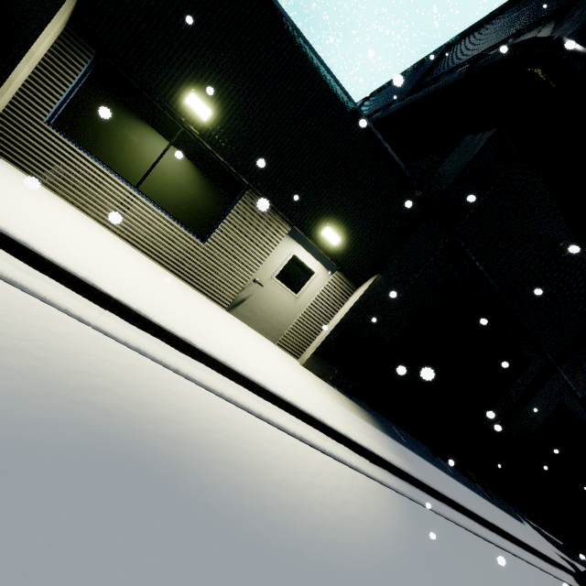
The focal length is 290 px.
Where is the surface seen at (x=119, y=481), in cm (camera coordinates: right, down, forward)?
(-114, 124, 193)

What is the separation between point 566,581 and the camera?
27.8 ft

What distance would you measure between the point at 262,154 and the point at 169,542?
5823 mm

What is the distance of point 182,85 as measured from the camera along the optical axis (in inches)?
201

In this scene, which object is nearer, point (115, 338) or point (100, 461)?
point (100, 461)

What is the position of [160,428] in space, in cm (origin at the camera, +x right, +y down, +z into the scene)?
(-117, 119, 259)

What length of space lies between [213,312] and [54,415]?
12.3 ft

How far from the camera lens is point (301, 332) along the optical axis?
23.4ft

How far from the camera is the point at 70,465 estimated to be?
1.80 meters

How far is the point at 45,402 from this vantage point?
6.67 feet

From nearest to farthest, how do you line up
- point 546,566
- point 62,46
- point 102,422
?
point 102,422, point 62,46, point 546,566

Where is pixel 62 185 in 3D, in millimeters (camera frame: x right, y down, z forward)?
(-3948, -1845, 5023)

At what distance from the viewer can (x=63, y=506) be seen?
1598mm

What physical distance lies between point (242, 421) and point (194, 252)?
3610 mm

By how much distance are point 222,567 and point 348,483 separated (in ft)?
9.05

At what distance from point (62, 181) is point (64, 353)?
13.1 feet

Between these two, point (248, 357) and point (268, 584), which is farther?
point (248, 357)

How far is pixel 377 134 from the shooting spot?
6027 mm

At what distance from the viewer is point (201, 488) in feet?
7.71

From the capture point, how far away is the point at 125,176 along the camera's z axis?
535cm

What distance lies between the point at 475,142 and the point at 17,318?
916 centimetres

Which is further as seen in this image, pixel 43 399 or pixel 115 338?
pixel 115 338

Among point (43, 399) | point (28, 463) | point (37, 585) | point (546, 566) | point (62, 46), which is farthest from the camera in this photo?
point (546, 566)
